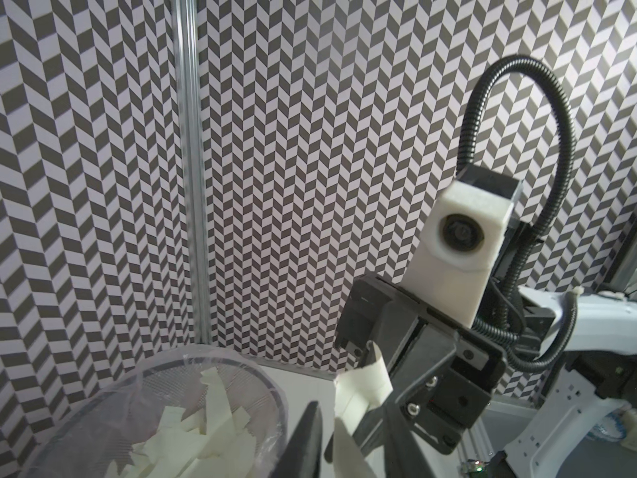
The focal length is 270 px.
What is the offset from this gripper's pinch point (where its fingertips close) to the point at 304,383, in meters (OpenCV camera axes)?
(-0.042, 0.311, 0.612)

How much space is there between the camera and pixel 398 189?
605 millimetres

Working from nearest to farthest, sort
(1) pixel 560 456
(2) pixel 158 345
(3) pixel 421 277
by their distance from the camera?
1. (3) pixel 421 277
2. (1) pixel 560 456
3. (2) pixel 158 345

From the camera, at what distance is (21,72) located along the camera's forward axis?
344mm

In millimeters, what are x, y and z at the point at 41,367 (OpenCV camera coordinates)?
(-393, 173, 401)

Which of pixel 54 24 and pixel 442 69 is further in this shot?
pixel 442 69

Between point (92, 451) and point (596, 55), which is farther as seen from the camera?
point (596, 55)

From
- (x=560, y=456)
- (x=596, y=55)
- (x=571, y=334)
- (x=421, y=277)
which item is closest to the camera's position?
(x=421, y=277)

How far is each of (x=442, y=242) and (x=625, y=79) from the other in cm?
65.9

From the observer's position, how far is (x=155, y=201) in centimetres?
56.4

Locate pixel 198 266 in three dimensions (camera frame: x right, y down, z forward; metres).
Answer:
(-0.303, 0.071, 0.705)

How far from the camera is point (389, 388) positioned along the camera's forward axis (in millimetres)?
106

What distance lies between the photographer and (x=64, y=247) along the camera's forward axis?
1.353 ft

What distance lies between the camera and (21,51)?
0.342 metres

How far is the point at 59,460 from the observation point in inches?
10.70

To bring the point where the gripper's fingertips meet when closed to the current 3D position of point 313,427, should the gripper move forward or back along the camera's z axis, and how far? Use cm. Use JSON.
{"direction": "back", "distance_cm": 1.8}

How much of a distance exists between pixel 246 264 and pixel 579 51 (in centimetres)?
80.5

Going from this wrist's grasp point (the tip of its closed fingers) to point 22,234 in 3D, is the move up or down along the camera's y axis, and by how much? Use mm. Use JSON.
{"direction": "up", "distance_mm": 60}

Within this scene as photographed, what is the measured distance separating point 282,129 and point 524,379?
0.856 m

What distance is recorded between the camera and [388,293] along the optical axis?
6.45 inches

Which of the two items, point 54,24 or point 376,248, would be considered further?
point 376,248

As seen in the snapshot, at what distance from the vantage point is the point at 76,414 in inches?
11.79

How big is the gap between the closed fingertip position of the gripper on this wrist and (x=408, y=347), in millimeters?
61

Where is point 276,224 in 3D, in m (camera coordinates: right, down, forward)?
(-0.098, -0.029, 0.675)

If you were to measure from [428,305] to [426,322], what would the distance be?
1.8 cm

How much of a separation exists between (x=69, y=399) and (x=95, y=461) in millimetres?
205

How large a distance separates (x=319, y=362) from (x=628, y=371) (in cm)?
65.7
